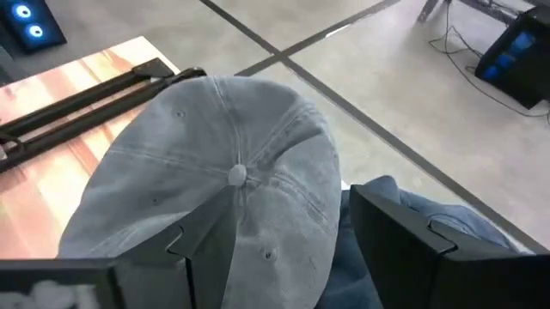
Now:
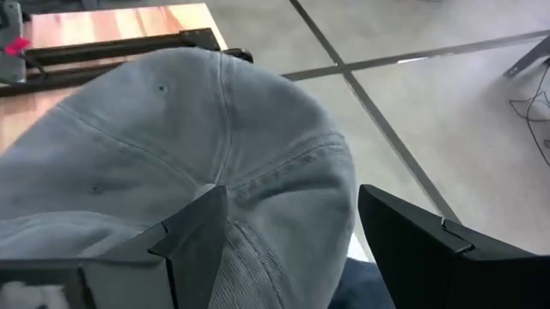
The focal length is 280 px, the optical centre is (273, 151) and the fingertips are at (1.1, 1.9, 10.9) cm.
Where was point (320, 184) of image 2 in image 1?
[310, 134]
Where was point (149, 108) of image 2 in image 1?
[175, 130]
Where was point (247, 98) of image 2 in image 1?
[241, 99]
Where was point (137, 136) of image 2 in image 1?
[174, 152]
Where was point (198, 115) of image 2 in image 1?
[209, 124]
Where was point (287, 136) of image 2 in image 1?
[277, 114]
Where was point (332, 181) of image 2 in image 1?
[316, 131]
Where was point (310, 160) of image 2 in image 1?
[299, 122]
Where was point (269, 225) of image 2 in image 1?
[291, 168]
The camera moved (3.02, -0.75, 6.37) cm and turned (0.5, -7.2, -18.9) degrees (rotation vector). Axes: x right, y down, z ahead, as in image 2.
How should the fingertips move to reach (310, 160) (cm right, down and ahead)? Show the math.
In image 1: (299, 122)
Lens distortion: small
Corrected for the turn = (299, 122) rotated by (-0.5, 7.2, 18.9) degrees = (342, 140)
Disparity in x = 342 - 310 = 32 px
Pixels from centre = 342 - 273 = 69 px
Depth = (focal length * move right - pixels from centre * move ahead) / disparity = (280 * 3.02 - 69 * 6.37) / 32 = (845.6 - 439.53) / 32 = 406.07 / 32 = 12.7 cm
Right of the camera = (x - centre x) * depth / focal length = (310 - 273) * 12.7 / 280 = 1.7 cm
Down from the camera = (y - centre y) * depth / focal length = (160 - 151) * 12.7 / 280 = 0.4 cm
Offset = (right, down, depth) - fingertips = (1.7, 0.4, 12.7) - (1.1, 1.9, 10.9) = (0.6, -1.5, 1.8) cm
Would the fingertips close on that exact spot? no
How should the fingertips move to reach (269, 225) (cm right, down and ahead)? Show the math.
In image 1: (291, 168)
Lens distortion: small
Corrected for the turn = (291, 168) rotated by (-0.5, 7.2, 18.9) degrees = (319, 181)
Disparity in x = 319 - 269 = 50 px
Pixels from centre = 319 - 273 = 46 px
Depth = (focal length * move right - pixels from centre * move ahead) / disparity = (280 * 3.02 - 46 * 6.37) / 50 = (845.6 - 293.02) / 50 = 552.58 / 50 = 11.1 cm
Right of the camera = (x - centre x) * depth / focal length = (269 - 273) * 11.1 / 280 = -0.2 cm
Down from the camera = (y - centre y) * depth / focal length = (225 - 151) * 11.1 / 280 = 2.9 cm
Offset = (right, down, depth) - fingertips = (-0.2, 2.9, 11.1) - (1.1, 1.9, 10.9) = (-1.3, 1.0, 0.2) cm
Would the fingertips close on that exact spot? maybe
